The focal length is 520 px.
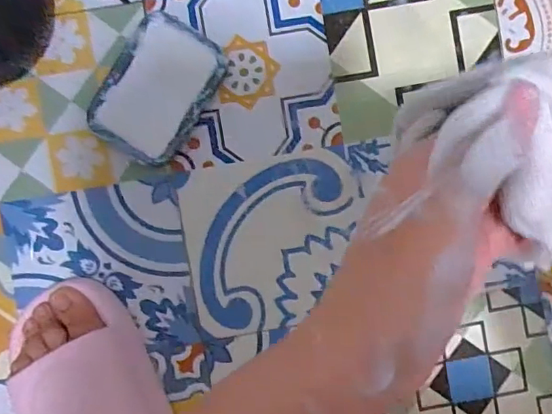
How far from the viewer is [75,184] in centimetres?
44.5

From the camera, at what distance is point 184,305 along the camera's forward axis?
0.455 metres

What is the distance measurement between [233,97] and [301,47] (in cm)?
7.3

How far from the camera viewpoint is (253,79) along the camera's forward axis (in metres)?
0.449

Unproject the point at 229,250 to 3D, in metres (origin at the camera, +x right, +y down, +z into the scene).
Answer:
(-0.041, 0.038, 0.455)

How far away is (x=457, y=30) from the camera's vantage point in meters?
0.454

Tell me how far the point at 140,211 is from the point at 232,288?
10.3 centimetres

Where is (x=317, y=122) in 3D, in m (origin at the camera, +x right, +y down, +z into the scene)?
(0.036, -0.074, 0.454)

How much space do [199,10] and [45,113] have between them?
158mm

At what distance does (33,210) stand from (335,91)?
27.9 centimetres

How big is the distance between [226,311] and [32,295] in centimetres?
16.3

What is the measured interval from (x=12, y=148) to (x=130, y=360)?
0.205 m

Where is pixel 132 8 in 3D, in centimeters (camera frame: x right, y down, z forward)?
(-12.4, -17.2, 44.8)

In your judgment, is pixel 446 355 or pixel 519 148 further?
pixel 446 355

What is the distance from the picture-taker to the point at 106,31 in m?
0.448

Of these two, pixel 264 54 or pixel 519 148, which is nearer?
pixel 519 148

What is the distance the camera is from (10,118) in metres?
0.436

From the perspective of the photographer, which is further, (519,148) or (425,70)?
(425,70)

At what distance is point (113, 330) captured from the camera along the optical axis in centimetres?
42.9

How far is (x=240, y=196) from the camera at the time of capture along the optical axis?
1.486 ft

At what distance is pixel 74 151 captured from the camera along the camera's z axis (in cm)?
44.6
